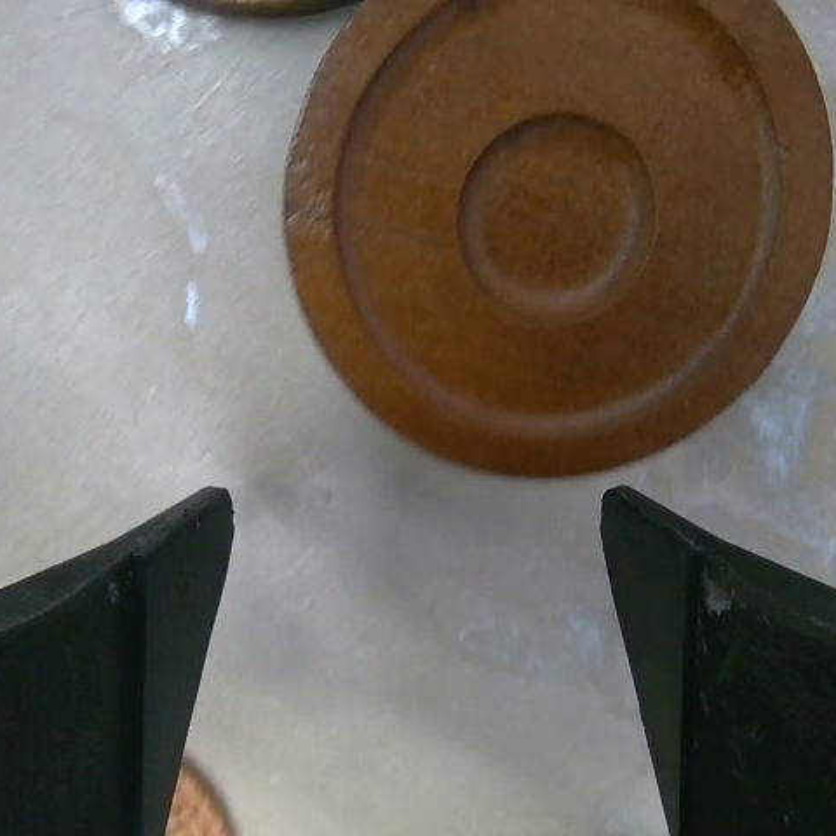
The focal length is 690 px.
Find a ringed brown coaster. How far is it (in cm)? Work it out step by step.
Location: (558, 208)
Opposite edges: (288, 237), (826, 237)
Span in the image = 826 - 288 = 538 px
True span: about 10.9 cm
Depth = focal length * true span / span in the image = 690 * 10.9 / 538 = 14.0 cm
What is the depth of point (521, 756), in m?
0.193
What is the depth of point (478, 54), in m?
0.127
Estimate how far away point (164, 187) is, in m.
0.141
